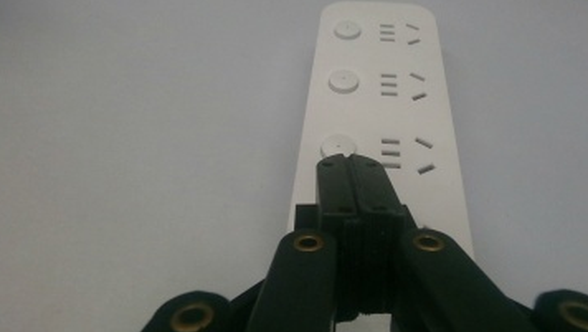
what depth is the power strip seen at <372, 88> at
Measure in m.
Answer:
It's about 0.176m away.
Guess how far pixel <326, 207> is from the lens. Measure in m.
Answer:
I'd say 0.080m.
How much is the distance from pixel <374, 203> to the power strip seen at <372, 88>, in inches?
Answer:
I get 4.3in.
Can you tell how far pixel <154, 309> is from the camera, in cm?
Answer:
15.0cm.
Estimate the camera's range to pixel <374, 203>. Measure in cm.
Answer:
Somewhere near 8.0cm.
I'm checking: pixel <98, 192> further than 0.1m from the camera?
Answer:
Yes
